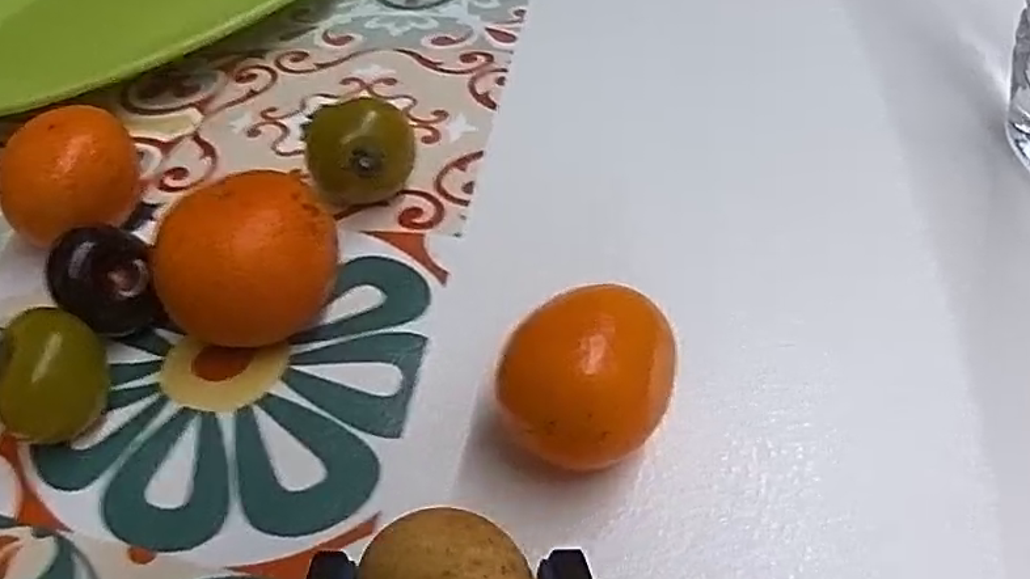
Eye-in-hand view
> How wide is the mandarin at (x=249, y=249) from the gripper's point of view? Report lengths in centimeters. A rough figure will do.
4 centimeters
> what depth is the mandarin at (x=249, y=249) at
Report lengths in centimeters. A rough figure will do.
15 centimeters
